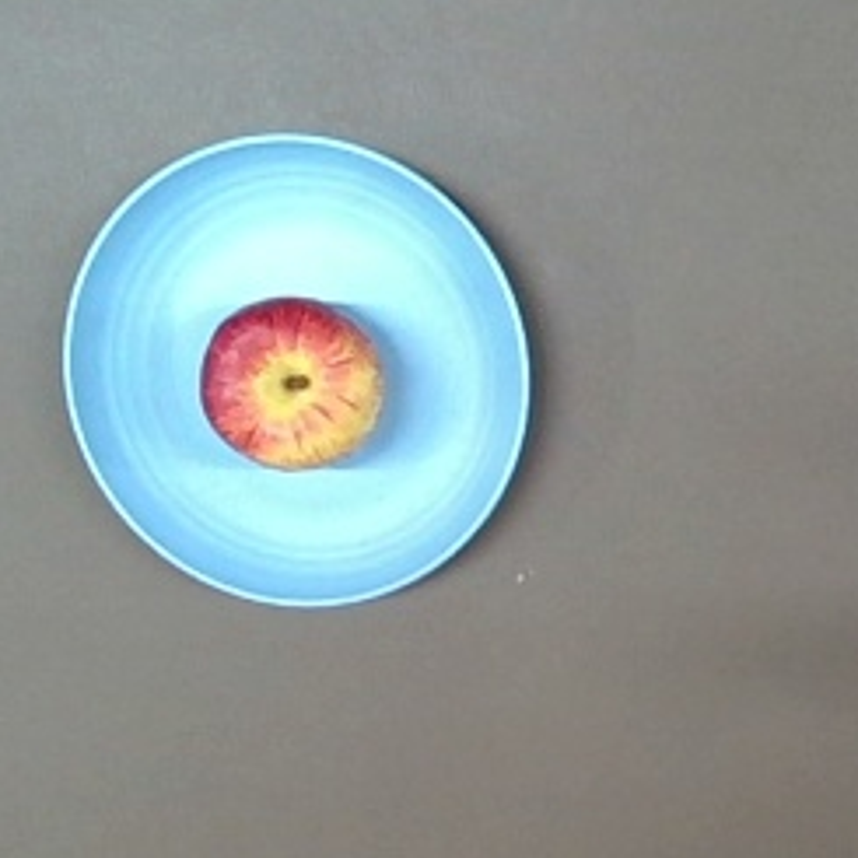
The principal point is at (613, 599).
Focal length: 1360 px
xyz of the apple relative to the camera, in centimeters, axes x right, y forward, z up. (-12.4, 53.1, 8.9)
